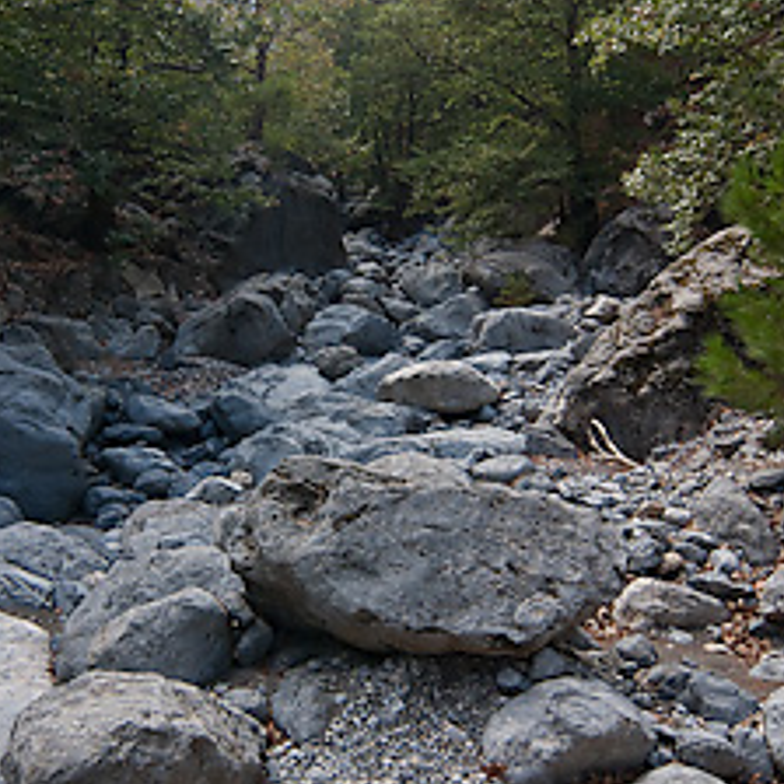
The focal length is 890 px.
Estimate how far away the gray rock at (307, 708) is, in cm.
337.9
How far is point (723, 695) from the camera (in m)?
3.31
